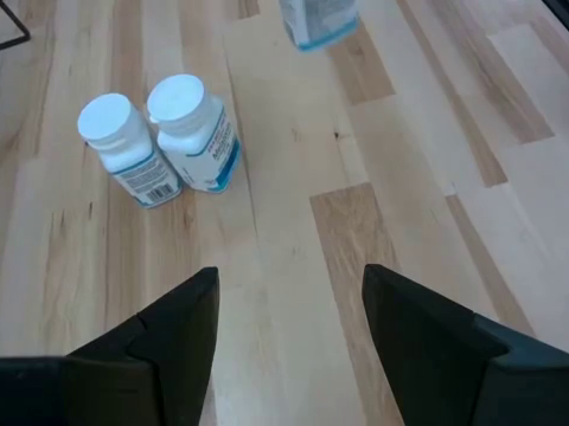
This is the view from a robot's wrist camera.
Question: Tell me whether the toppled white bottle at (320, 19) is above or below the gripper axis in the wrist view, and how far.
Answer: About 0.093 meters up.

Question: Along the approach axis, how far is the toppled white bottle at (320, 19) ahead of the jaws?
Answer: 0.191 meters more.

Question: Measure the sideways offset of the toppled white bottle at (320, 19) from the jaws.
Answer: Something like 0.033 meters to the right.

